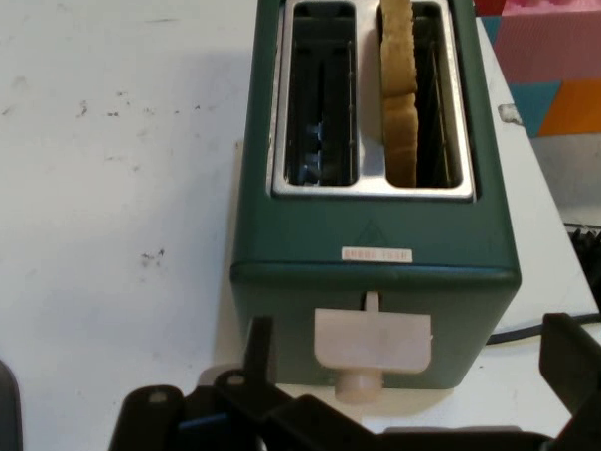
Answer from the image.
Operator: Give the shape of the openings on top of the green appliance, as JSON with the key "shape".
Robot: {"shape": "rectangular"}
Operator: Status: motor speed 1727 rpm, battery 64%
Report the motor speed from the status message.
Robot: 1727 rpm
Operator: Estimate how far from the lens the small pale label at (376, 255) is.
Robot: About 26 cm
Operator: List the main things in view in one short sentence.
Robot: There is a green toaster with a slice of bread in it, a white tabletop, a black cable, some colourful blocks of colour at the top right and a dark gripper.
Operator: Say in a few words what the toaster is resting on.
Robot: A white tabletop
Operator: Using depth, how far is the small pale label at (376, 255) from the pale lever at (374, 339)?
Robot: About 4 cm
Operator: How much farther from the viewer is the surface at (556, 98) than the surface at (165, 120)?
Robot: About 62 cm
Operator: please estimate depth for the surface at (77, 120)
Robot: About 52 cm
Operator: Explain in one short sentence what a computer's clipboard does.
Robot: It temporarily holds copied or cut data so that it can be pasted elsewhere.
